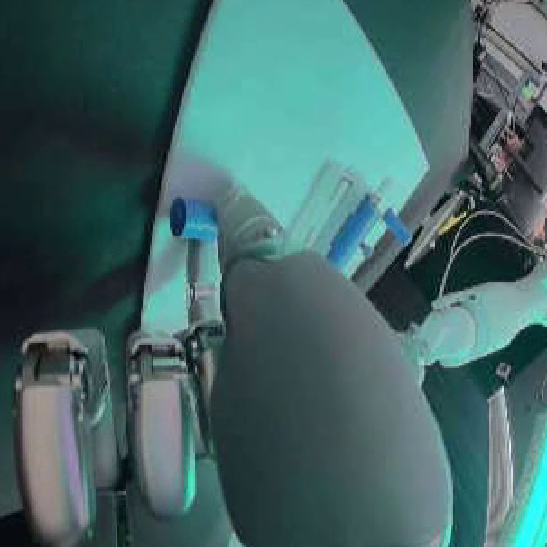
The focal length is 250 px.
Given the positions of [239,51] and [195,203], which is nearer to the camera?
[239,51]

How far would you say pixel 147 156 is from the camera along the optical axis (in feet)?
0.280

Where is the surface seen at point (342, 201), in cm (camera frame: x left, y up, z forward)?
(-5.2, 4.4, 17.9)

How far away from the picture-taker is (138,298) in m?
0.127

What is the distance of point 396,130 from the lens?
0.194 m

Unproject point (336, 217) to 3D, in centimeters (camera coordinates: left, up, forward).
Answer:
(-5.0, 3.6, 19.0)

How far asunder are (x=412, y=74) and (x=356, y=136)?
0.071 m

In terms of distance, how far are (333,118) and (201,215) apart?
0.301ft

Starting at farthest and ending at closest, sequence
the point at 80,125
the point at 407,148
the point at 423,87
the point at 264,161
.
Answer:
the point at 407,148
the point at 423,87
the point at 264,161
the point at 80,125

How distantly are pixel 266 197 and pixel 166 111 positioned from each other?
75 mm

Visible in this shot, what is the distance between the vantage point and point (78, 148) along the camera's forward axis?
64 millimetres

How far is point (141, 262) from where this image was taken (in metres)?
0.115

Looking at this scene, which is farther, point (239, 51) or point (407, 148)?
point (407, 148)

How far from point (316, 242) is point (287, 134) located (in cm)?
8.9

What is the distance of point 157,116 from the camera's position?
0.079 m

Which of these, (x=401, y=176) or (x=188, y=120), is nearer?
(x=188, y=120)

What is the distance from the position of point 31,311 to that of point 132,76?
9.9 centimetres

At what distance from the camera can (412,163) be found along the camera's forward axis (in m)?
0.273

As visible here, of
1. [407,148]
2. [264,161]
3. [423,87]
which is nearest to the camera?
[264,161]

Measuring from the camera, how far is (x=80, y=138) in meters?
0.063

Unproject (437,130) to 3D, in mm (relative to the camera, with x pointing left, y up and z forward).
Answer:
(-222, 158, 273)

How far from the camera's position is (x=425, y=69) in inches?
6.41

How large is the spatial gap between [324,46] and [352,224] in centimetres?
12.0
